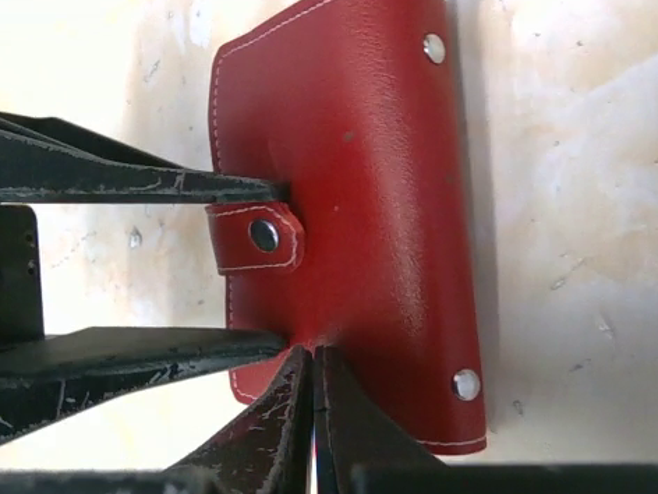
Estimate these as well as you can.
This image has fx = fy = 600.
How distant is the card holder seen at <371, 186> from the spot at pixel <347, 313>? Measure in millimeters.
30 mm

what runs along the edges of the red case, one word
stitching

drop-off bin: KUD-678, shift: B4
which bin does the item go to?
KUD-678

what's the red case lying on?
The red case is lying on a pale, scuffed surface.

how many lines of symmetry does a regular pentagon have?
A regular pentagon has five lines of symmetry.

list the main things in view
red snap case, black gripper fingers, pale scuffed surface

